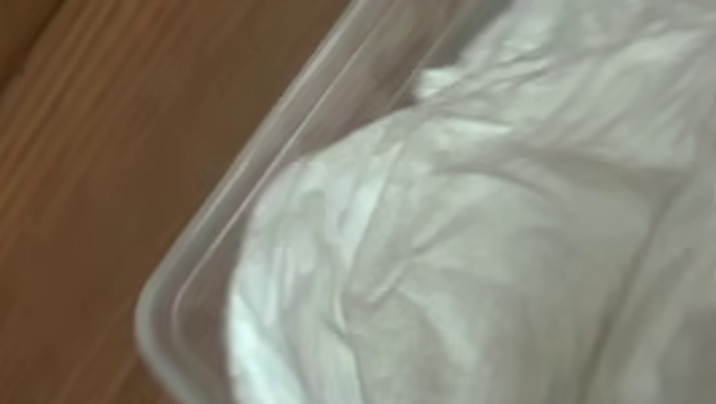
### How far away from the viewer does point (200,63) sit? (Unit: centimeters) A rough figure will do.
41 cm.

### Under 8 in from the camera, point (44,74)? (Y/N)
N.

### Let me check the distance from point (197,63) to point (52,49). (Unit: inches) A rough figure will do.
3 in

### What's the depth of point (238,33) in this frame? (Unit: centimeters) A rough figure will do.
Point (238,33) sits about 40 cm away.

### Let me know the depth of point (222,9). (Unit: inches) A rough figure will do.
About 16 in from the camera.

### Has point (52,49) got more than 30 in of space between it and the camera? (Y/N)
N.

